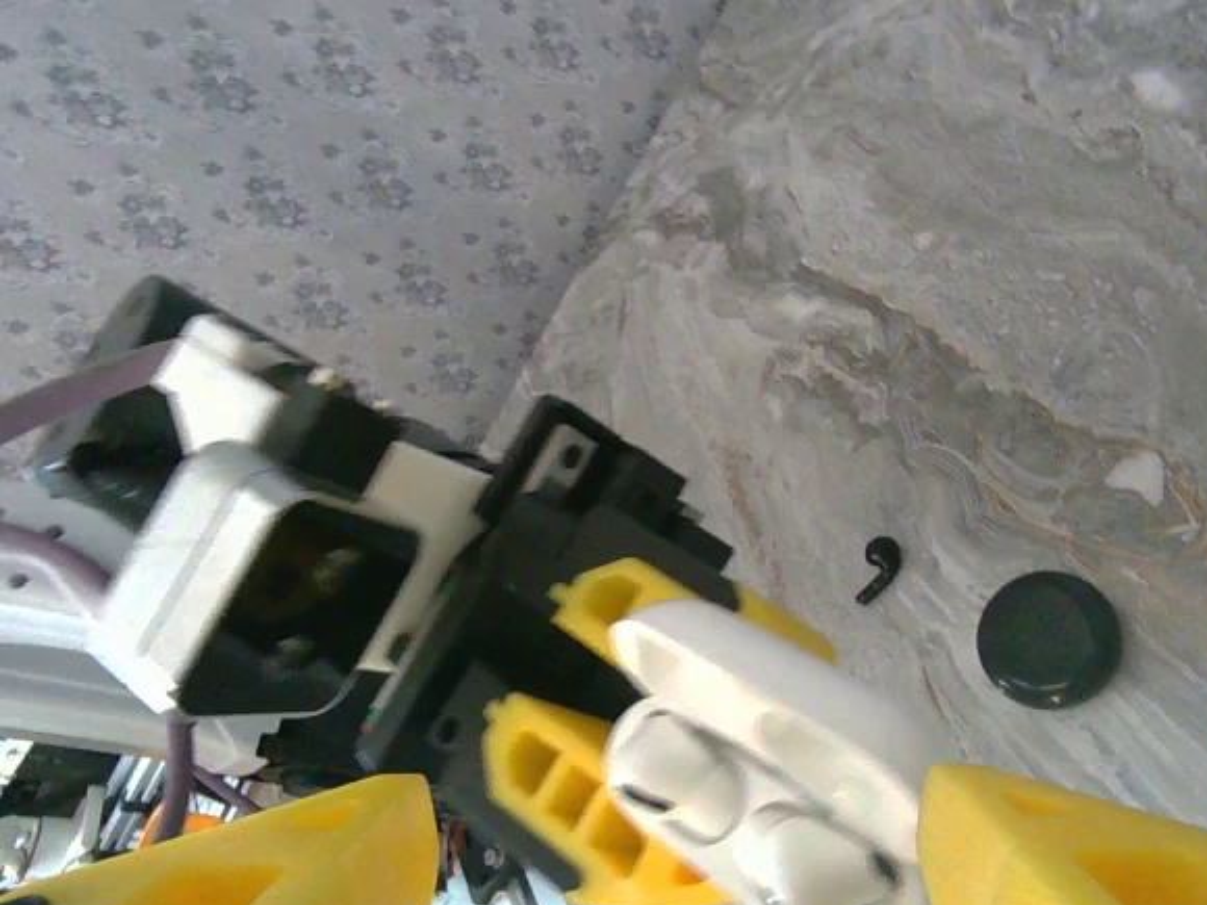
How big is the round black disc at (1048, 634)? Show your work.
Real span ≈ 4.8 cm
Edges: (1048, 571), (1048, 708)
Apparent span = 708 - 571 = 137 px
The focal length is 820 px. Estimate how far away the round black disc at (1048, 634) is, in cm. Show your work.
Distance from the camera = focal length * real span / apparent span = 820 * 4.8 / 137 = 28.7 cm
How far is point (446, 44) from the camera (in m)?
0.632
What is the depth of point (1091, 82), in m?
0.371
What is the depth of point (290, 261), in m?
0.646
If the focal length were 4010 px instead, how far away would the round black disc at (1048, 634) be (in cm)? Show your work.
Distance from the camera = focal length * real span / apparent span = 4010 * 4.8 / 137 = 140.5 cm
